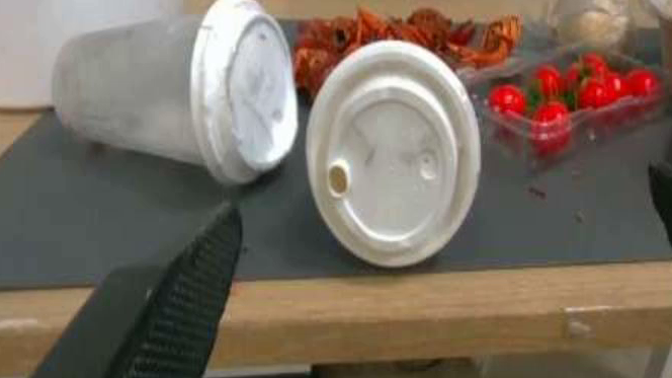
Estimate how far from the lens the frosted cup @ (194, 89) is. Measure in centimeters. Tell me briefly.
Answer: In camera coordinates, the frosted cup @ (194, 89) has a depth of 26.9 cm.
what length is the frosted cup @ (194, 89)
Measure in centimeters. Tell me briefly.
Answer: Along its longest axis, the frosted cup @ (194, 89) measures 15.1 cm.
